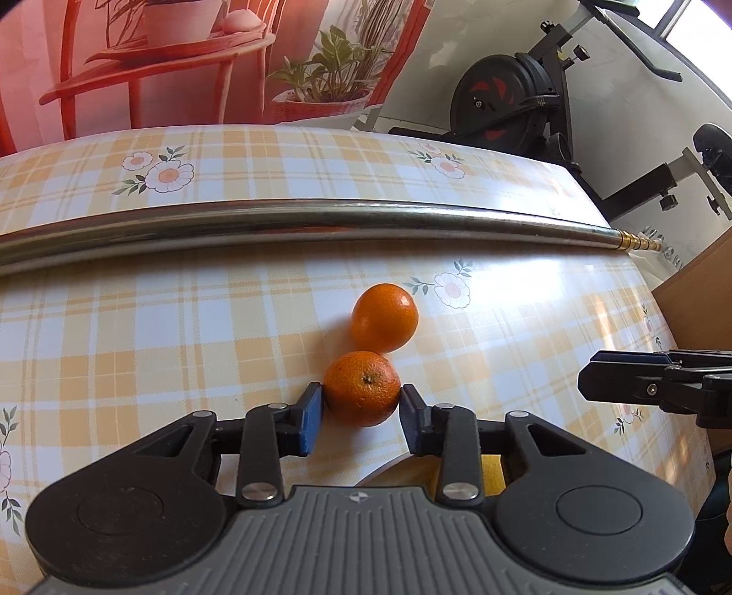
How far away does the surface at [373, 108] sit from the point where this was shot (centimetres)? 94.5cm, roughly.
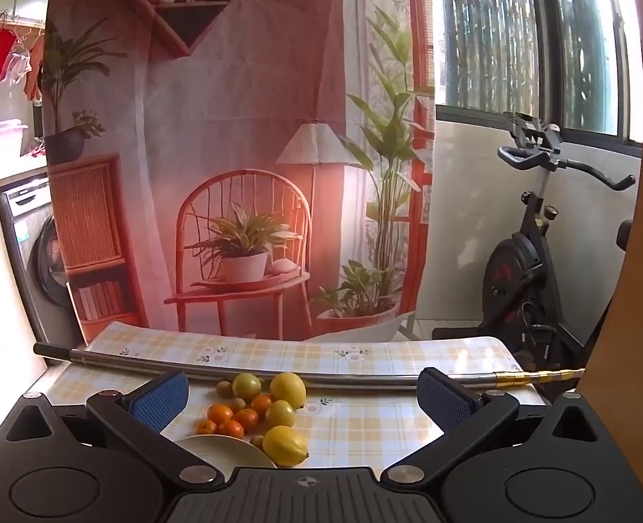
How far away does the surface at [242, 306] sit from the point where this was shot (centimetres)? 106.7cm, roughly.
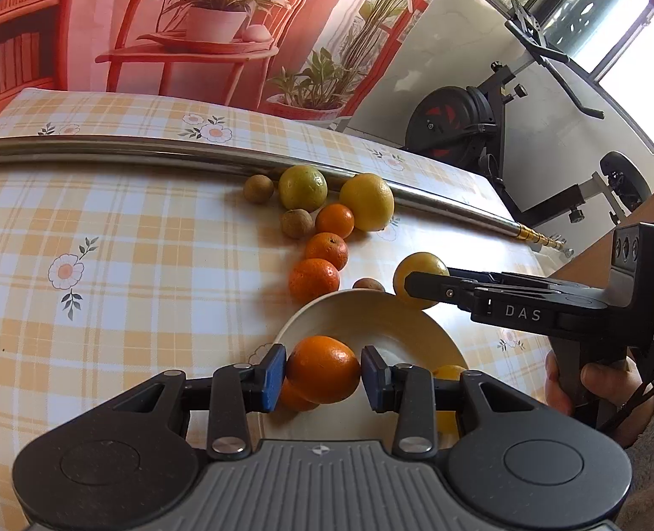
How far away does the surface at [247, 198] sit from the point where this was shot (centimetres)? 28.6cm, roughly.
